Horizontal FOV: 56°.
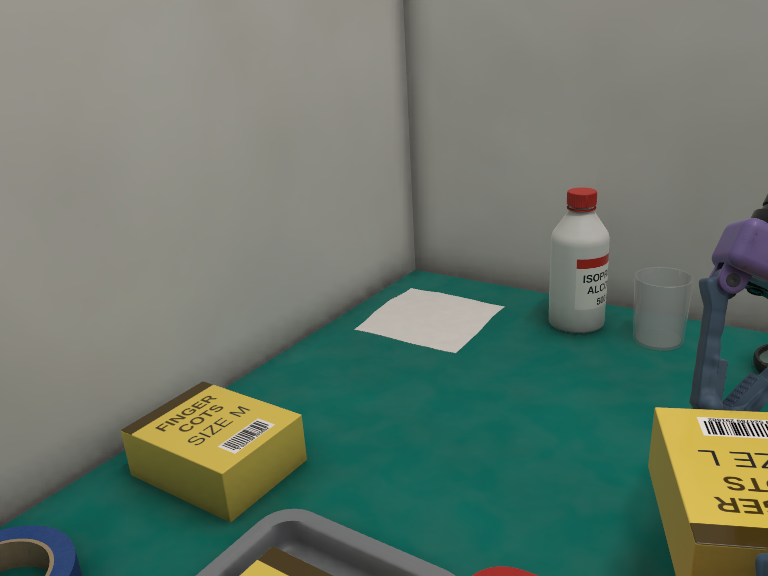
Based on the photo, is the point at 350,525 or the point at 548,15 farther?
the point at 548,15

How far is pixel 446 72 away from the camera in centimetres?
99.8

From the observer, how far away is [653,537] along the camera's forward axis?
0.554 meters

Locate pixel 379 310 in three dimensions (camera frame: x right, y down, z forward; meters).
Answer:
(-0.006, 0.031, 0.978)

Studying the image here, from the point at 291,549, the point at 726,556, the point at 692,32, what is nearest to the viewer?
the point at 726,556

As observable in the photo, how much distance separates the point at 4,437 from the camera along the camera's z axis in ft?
2.021

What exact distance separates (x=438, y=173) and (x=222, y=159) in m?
0.388

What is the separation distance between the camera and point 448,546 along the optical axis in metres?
0.558

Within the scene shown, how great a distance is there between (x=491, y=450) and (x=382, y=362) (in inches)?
8.27

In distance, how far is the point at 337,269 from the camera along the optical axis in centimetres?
97.4

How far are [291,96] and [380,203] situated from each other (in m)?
0.241

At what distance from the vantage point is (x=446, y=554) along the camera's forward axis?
1.804 ft

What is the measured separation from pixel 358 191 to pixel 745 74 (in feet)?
1.591

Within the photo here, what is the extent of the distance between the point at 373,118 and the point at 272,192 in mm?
220

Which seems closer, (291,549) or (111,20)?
(291,549)

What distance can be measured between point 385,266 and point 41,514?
586 mm

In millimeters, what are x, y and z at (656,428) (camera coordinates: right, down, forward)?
(181, 94, 479)

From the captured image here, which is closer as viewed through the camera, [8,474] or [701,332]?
[701,332]

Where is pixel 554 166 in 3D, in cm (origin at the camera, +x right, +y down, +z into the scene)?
(22.7, -16.2, 95.7)

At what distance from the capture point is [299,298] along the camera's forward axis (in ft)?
3.008

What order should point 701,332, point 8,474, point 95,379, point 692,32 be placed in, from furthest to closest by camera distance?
point 692,32 → point 95,379 → point 8,474 → point 701,332

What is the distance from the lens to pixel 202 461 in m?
0.596

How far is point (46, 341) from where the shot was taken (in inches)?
24.95
